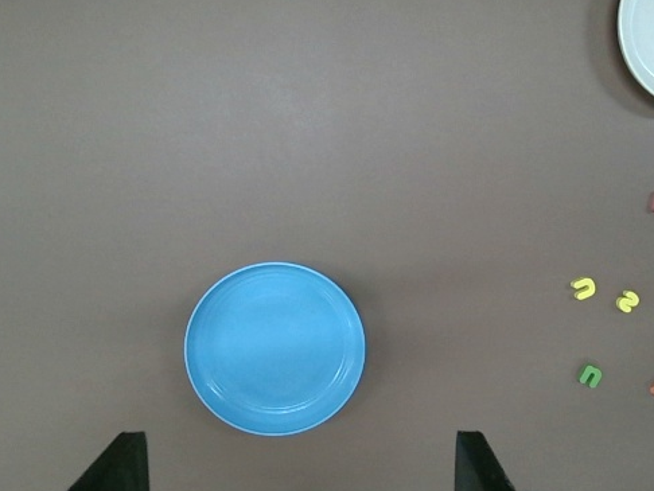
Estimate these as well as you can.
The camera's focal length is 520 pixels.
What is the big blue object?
A plate

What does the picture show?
A plain grey-brown surface with a blue plate, part of a white dish, and a few small colourful letter-like pieces, with dark gripper fingers at the bottom edge.

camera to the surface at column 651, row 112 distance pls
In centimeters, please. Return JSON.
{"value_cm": 58.7}

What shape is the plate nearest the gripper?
Round

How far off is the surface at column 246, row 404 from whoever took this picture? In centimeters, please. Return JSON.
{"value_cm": 59.7}

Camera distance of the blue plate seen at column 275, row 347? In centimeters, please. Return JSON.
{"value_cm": 59.3}

